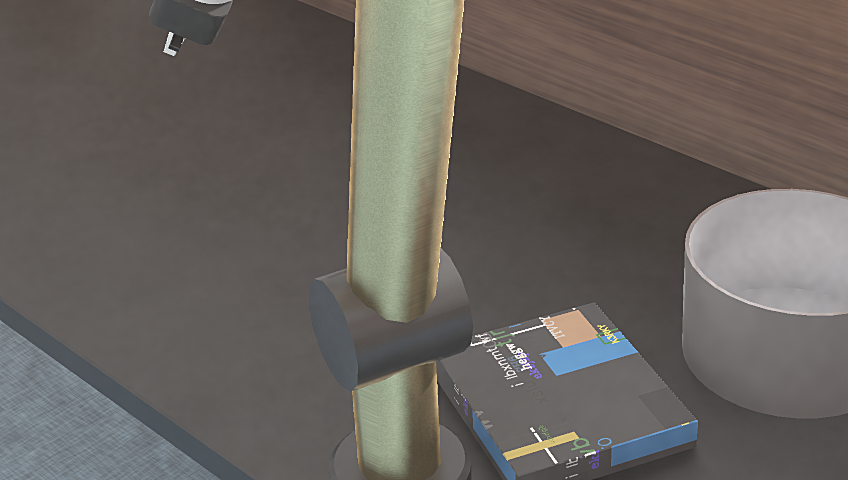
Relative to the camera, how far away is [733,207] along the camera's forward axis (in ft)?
3.89

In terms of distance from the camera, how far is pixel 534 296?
124.6cm

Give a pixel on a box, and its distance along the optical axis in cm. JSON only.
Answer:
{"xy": [564, 399], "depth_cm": 109.3}

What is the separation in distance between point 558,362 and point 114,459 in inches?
44.49

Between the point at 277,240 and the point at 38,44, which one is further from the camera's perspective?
the point at 38,44

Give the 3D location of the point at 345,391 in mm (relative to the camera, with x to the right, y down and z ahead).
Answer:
(-60, 116, 1153)

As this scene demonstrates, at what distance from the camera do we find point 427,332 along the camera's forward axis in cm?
93.9

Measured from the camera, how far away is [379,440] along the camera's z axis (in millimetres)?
989

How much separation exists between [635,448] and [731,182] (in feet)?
1.33

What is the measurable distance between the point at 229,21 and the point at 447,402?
28.95 inches

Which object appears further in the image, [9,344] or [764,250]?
[9,344]

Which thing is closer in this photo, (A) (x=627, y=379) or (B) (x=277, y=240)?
(A) (x=627, y=379)

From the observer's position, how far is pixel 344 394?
1.15 meters

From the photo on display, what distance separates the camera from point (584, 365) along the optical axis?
1.13m

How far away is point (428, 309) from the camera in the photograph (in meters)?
0.94

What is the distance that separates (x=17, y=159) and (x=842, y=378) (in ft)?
2.69

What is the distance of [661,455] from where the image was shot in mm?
1072

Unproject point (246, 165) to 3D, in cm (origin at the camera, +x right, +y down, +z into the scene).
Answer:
(-17.0, -7.2, 144.7)
